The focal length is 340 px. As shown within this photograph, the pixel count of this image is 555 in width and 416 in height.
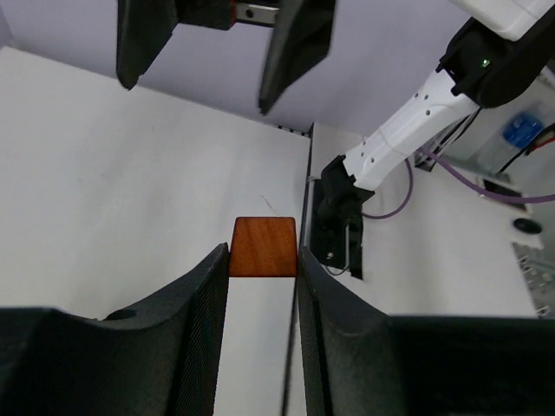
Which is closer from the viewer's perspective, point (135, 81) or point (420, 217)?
point (135, 81)

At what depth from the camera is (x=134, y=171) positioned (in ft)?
2.036

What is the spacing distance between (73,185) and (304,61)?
0.517 meters

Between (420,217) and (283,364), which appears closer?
(283,364)

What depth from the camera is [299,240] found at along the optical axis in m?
0.639

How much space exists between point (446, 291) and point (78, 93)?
0.846 m

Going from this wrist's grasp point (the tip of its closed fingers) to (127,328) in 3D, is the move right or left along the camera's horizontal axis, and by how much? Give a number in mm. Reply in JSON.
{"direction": "left", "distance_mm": 17}

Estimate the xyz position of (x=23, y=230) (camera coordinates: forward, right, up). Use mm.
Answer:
(505, -380, -31)

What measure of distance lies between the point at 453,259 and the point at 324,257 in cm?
30.6

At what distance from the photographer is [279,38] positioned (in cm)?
16.8

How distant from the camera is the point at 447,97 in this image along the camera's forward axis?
418mm

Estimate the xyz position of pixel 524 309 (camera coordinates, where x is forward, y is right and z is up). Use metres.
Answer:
(0.689, 0.509, -0.205)

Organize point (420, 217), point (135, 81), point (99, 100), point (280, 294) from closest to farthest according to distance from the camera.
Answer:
point (135, 81), point (280, 294), point (99, 100), point (420, 217)

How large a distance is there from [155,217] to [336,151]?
0.437m

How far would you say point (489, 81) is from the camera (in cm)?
37.9

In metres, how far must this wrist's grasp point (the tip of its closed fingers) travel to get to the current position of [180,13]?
0.182

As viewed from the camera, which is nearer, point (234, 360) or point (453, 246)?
point (234, 360)

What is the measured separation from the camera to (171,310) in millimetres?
77

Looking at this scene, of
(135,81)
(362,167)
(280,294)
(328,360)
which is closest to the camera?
(328,360)

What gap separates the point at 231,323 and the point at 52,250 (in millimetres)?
289

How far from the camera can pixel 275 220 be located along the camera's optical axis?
0.165m

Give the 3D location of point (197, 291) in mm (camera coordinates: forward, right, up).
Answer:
(91, -21, -22)

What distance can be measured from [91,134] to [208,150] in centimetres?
22.2

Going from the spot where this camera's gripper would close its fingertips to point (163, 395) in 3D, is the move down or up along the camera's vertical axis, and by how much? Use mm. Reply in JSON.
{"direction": "down", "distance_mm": 20}

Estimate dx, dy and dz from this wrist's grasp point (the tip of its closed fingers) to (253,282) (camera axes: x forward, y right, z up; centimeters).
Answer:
(41.0, -3.1, -10.1)

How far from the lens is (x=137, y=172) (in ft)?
2.037

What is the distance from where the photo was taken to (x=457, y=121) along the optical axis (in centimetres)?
78.3
